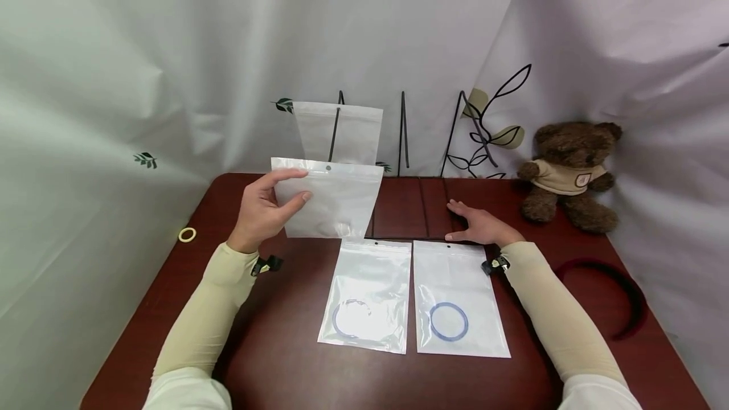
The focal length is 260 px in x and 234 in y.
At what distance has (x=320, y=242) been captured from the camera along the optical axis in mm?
600

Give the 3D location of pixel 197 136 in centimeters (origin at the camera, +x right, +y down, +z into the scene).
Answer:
(-40.7, -18.0, 61.7)

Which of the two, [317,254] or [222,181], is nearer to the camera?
[317,254]

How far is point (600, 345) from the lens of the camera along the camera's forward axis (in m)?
0.385

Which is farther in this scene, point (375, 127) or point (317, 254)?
point (317, 254)

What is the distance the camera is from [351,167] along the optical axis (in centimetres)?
38.4

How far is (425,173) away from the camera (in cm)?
72.3

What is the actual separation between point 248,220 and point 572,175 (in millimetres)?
676

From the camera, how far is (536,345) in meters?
0.466

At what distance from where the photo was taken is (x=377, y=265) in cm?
57.2

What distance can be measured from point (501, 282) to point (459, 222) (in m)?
0.176

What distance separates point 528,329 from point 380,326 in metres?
0.272

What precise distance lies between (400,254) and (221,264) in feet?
1.148

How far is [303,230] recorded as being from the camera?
0.520 metres

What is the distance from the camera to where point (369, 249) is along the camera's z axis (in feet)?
1.949

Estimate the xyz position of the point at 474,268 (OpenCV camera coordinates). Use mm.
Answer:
(224, 149, 559)

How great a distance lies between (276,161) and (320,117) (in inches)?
6.45

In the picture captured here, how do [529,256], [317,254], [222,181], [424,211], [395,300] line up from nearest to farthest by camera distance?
1. [529,256]
2. [395,300]
3. [317,254]
4. [424,211]
5. [222,181]

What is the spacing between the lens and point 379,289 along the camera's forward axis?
537mm

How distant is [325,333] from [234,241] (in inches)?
9.97

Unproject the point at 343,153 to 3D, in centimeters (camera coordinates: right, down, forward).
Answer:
(-5.9, -12.8, 58.5)

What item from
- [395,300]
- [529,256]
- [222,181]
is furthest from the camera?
[222,181]

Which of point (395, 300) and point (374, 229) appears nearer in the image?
point (395, 300)
